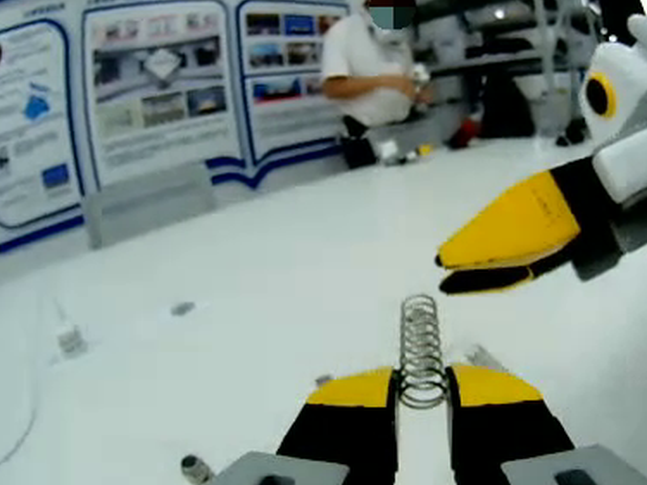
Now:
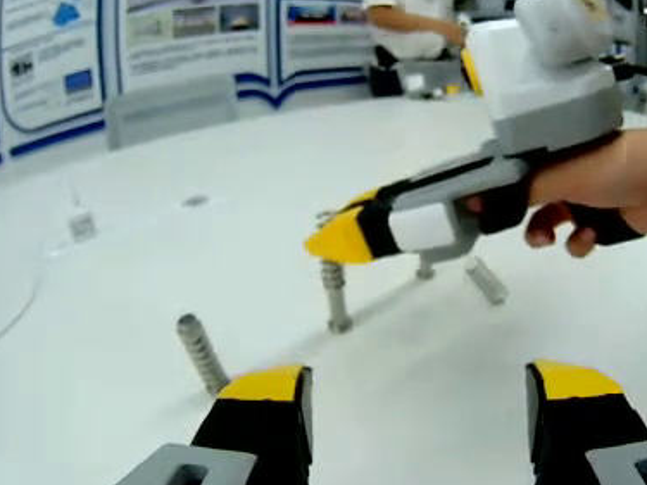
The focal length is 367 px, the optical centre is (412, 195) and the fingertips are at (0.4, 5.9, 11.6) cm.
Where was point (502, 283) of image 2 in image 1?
[498, 362]
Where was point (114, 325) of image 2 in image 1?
[119, 450]
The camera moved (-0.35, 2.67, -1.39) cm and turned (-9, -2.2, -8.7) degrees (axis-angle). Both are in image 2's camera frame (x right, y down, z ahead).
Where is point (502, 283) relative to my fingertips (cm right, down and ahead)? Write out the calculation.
In image 1: (498, 362)
Lens distortion: too large to triangulate
Estimated depth ≈ 29.4 cm
Right of the camera ≈ 7.5 cm
Down from the camera ≈ 7.4 cm
Offset = (right, down, depth) - fingertips = (7.5, 7.4, 29.4) - (0.4, 5.9, 11.6) = (7.1, 1.5, 17.8) cm
Would the fingertips close on that exact spot? no
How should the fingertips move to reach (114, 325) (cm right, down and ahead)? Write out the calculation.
In image 1: (119, 450)
Lens distortion: too large to triangulate
Estimated depth ≈ 20.9 cm
Right of the camera ≈ -24.1 cm
Down from the camera ≈ 10.5 cm
Offset = (right, down, depth) - fingertips = (-24.1, 10.5, 20.9) - (0.4, 5.9, 11.6) = (-24.5, 4.6, 9.3) cm
Would the fingertips close on that exact spot? no
